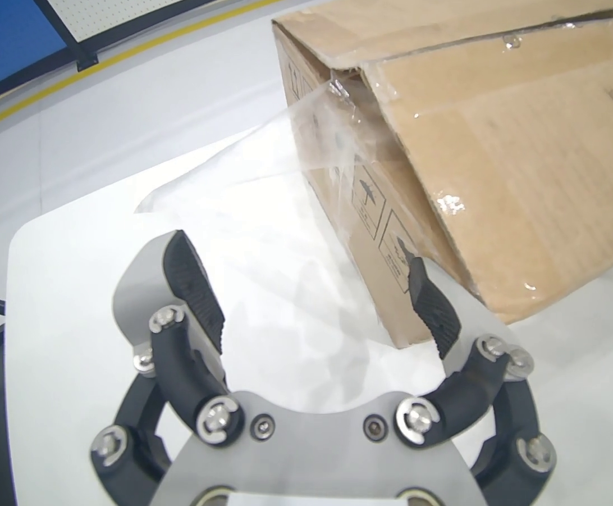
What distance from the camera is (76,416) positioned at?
25.0cm

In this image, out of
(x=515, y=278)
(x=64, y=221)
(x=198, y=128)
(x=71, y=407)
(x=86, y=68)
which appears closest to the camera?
(x=515, y=278)

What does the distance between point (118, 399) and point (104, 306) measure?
95 millimetres

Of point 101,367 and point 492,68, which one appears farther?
point 101,367

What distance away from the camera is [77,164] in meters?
1.238

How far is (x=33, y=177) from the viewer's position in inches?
48.53

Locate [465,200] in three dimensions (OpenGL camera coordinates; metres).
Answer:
(0.061, 0.020, -0.098)

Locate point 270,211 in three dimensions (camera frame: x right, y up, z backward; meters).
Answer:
(-0.042, 0.049, -0.314)

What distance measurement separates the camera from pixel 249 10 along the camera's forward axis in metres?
1.675

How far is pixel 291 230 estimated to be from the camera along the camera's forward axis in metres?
0.301

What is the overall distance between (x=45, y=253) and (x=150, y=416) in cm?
37.2

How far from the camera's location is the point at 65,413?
0.827 ft

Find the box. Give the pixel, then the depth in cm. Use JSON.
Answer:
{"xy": [515, 166], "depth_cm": 10.1}

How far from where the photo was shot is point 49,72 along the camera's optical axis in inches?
62.32

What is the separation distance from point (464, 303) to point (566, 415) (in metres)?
0.229

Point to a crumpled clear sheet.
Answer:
[224, 188]

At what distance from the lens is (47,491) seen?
22.6cm

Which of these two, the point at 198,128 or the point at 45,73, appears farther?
the point at 45,73

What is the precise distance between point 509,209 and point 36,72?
248.8cm
